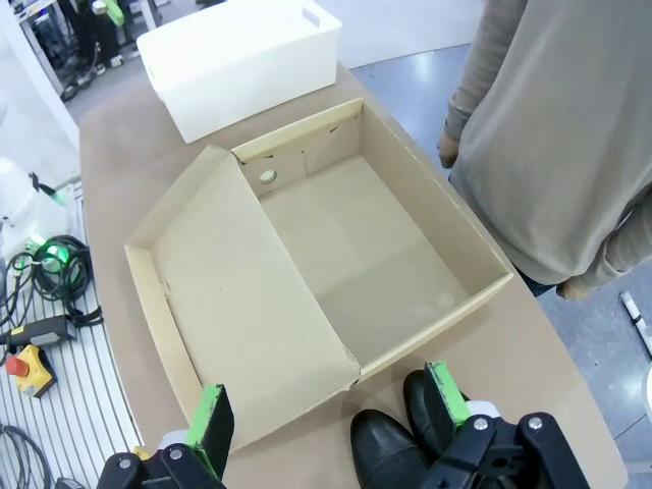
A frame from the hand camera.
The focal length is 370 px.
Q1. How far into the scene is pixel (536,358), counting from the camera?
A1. Around 46.0 cm.

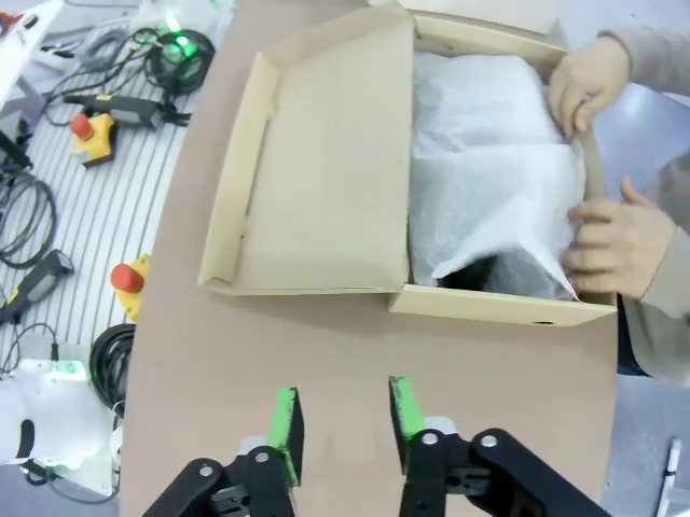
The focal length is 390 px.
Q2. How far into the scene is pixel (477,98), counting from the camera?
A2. Around 36.2 cm.

